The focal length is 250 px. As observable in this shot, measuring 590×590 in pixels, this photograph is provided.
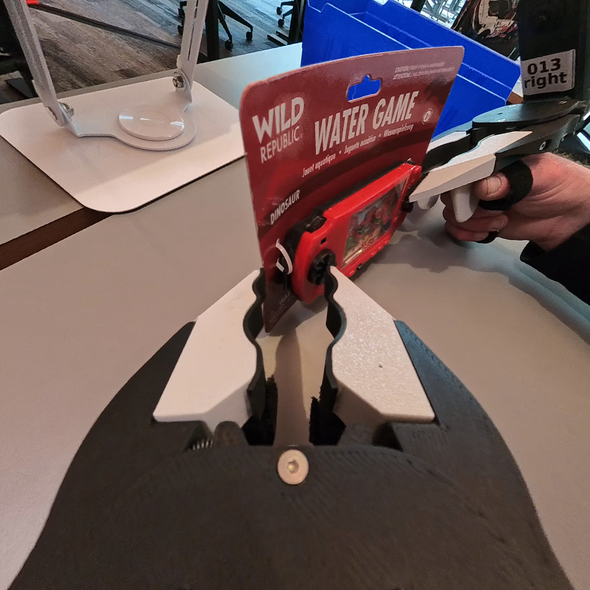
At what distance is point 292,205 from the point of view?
12.9 cm

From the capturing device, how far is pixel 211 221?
9.08 inches

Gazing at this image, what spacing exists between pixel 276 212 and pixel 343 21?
1.163ft

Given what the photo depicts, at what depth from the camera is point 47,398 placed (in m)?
0.14

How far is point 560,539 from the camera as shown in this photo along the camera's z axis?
0.548ft

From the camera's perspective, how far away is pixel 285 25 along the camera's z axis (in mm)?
2690

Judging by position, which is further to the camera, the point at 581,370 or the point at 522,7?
the point at 581,370

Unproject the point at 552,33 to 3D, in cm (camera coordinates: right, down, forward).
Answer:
(19.5, -19.7, 18.7)

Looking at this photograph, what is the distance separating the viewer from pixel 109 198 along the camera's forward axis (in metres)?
0.21

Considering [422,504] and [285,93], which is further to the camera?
[285,93]

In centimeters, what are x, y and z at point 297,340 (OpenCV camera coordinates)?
(0.2, 3.5, 19.3)

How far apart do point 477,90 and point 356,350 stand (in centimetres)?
36.9

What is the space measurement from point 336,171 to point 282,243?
0.05m

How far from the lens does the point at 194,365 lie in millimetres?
75

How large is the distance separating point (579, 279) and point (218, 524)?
0.38m

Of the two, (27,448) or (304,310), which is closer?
(27,448)

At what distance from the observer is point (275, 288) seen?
0.15m
